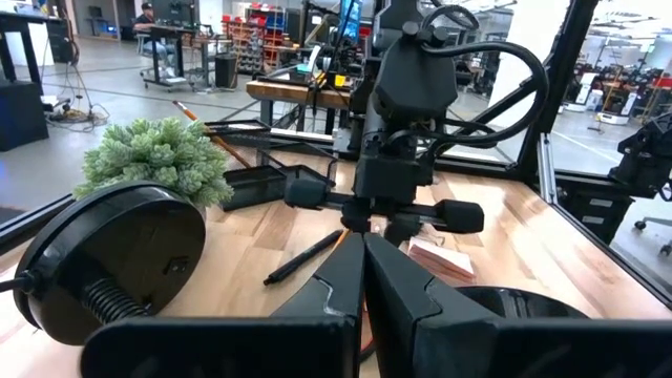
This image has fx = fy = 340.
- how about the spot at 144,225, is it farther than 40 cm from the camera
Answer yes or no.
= No.
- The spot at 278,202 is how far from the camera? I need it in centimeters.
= 51.4
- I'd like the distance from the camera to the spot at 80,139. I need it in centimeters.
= 299.6
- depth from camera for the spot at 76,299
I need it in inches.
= 8.1
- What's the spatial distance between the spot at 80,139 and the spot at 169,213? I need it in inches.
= 139.4
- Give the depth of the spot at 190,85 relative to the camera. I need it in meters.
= 4.848
